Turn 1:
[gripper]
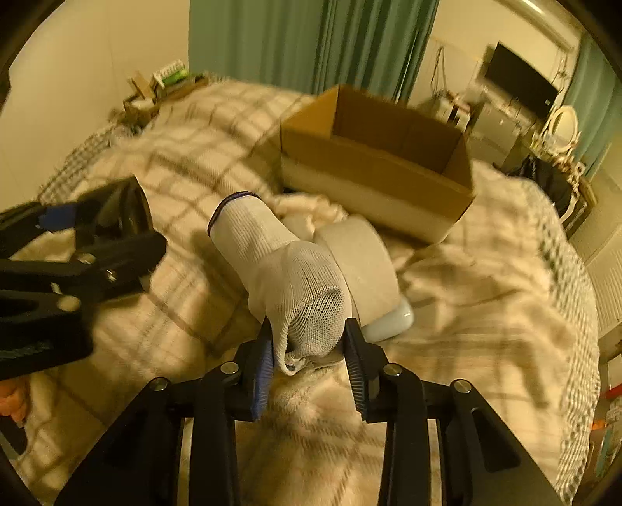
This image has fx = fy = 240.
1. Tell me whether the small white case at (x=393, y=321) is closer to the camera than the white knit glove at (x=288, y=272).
no
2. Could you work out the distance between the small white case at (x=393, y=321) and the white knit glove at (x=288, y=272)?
approx. 10.4 centimetres
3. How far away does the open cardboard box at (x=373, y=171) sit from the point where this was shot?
approx. 22.3 centimetres
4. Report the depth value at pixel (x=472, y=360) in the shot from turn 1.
approx. 13.0 centimetres
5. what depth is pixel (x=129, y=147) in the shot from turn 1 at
approx. 23.5 centimetres
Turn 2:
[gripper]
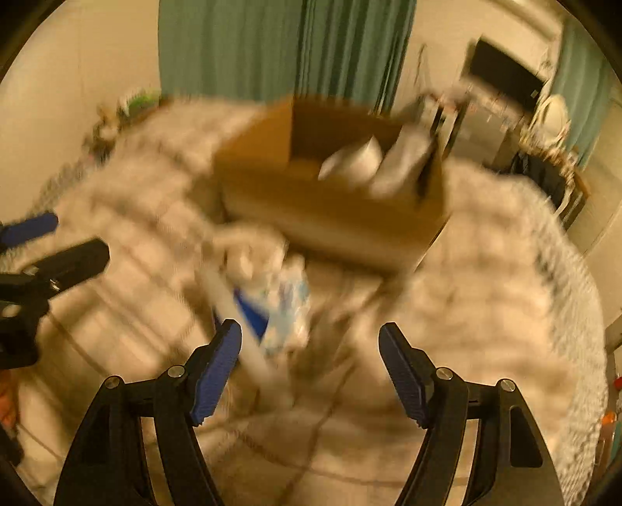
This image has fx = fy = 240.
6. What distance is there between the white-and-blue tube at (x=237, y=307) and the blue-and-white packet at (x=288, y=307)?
approx. 3.9 centimetres
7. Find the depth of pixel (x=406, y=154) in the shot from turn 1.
approx. 36.0 centimetres
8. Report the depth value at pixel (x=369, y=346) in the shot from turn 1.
approx. 9.4 centimetres
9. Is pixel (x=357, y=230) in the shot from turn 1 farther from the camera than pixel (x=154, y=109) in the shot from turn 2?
no
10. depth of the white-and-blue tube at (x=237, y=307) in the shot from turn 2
approx. 17.5 centimetres
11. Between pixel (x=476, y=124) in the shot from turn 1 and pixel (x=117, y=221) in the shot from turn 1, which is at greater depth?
pixel (x=476, y=124) in the shot from turn 1
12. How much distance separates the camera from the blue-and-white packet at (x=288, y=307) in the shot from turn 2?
approx. 18.2 centimetres
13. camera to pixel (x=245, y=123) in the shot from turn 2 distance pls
approx. 35.4 centimetres
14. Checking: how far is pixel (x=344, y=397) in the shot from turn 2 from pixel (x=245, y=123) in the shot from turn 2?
approx. 41.2 centimetres
